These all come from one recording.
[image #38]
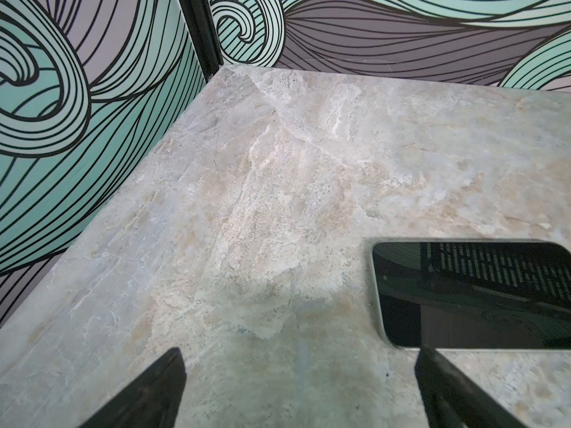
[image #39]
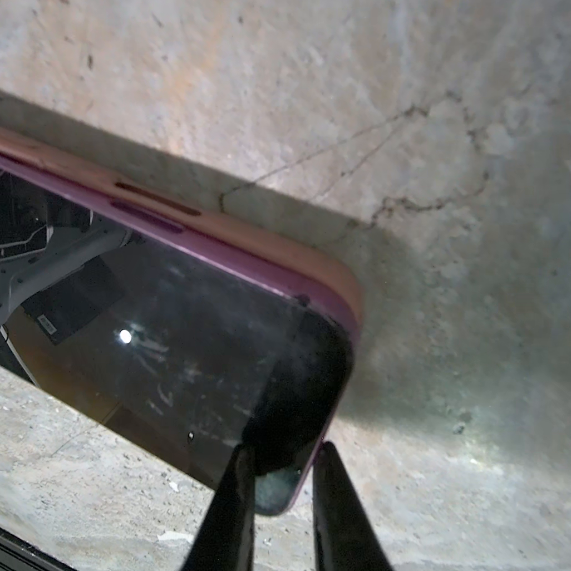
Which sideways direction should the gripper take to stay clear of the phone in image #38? left
